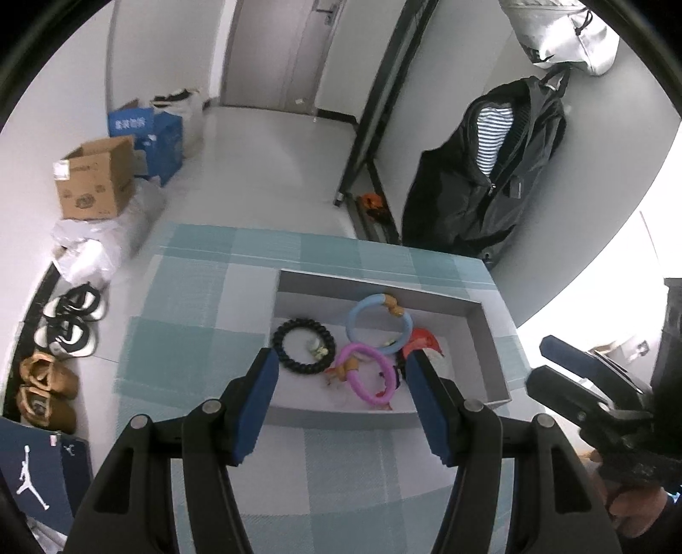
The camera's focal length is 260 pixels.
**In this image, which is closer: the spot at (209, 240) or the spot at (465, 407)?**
the spot at (465, 407)

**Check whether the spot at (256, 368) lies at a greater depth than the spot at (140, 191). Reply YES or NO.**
NO

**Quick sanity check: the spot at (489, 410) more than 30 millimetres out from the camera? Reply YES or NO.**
YES

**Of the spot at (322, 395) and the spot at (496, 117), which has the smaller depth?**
the spot at (322, 395)

